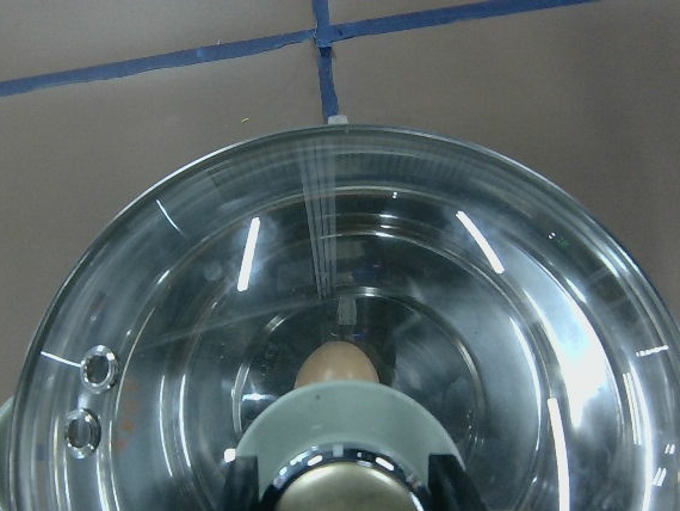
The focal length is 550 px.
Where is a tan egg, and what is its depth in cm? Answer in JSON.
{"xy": [337, 361], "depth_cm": 25.7}
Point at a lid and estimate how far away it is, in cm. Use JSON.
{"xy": [235, 229], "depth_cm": 22.8}
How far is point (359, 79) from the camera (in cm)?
33.9
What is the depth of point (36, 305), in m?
0.356
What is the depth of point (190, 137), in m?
0.349
